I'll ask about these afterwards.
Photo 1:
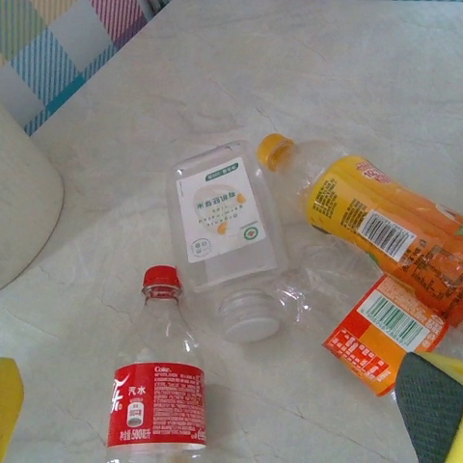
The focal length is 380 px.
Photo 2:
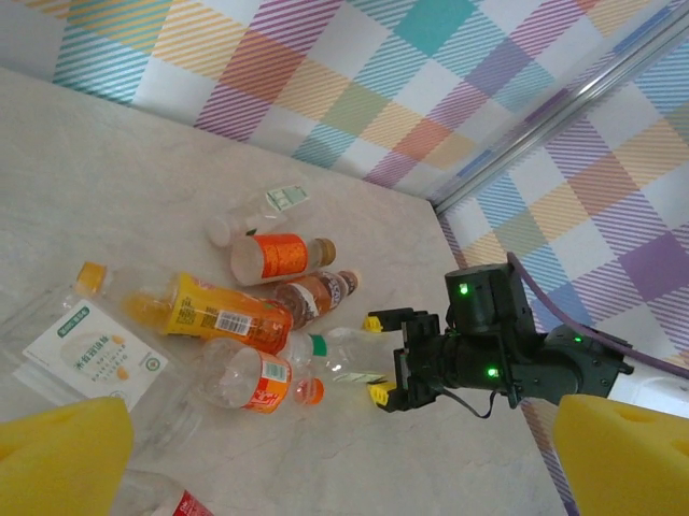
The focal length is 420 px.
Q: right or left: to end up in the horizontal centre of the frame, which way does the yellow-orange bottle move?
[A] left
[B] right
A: [B]
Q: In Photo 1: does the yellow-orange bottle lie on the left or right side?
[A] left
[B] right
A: [B]
